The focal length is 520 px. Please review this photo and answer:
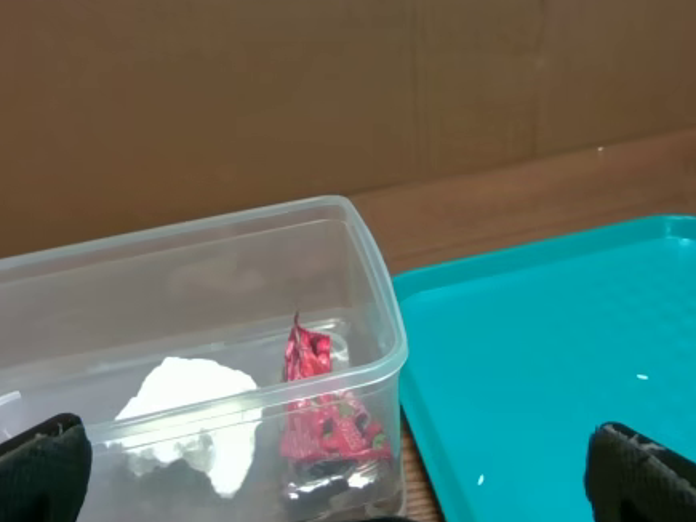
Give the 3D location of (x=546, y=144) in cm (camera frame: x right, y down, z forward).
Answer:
(24.1, -14.1, 63.3)

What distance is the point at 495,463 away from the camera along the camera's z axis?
10.91 inches

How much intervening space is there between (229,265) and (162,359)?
0.309 ft

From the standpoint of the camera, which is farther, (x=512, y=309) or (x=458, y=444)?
(x=512, y=309)

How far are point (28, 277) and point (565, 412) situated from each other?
13.82 inches

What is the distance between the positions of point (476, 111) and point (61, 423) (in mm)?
582

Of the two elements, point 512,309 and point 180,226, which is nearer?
point 180,226

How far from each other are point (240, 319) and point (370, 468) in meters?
0.183

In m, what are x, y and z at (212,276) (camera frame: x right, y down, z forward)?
(-0.096, 0.011, 0.365)

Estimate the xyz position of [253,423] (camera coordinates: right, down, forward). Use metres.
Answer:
(-0.038, 0.065, 0.207)

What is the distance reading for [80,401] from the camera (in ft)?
1.185

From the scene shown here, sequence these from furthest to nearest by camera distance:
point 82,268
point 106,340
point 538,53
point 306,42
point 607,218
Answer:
1. point 538,53
2. point 306,42
3. point 607,218
4. point 106,340
5. point 82,268

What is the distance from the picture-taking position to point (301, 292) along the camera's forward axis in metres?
0.381

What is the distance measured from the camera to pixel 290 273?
37.2 centimetres

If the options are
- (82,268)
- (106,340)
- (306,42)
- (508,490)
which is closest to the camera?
(508,490)

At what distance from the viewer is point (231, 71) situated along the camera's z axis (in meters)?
0.537

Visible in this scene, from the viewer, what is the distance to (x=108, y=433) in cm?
19.7

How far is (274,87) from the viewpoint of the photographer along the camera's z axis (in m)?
0.551

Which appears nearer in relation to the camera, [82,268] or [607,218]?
[82,268]

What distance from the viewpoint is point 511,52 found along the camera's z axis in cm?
57.2

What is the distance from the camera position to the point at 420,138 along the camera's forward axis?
23.70 inches

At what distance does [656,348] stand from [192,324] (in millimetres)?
317

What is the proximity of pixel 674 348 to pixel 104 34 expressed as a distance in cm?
55.4
